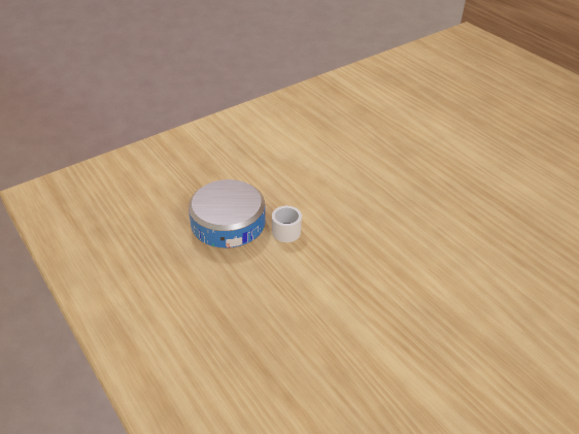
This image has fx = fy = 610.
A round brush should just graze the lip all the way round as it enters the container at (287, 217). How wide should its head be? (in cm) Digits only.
2.6
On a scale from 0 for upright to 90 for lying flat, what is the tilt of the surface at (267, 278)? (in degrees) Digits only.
90
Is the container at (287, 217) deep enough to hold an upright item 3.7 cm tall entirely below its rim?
Nope.
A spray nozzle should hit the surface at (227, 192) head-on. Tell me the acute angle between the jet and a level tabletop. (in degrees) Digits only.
90
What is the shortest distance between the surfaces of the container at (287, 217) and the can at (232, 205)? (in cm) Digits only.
0.9
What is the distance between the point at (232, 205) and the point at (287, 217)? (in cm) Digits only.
6.6
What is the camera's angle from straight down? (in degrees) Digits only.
48
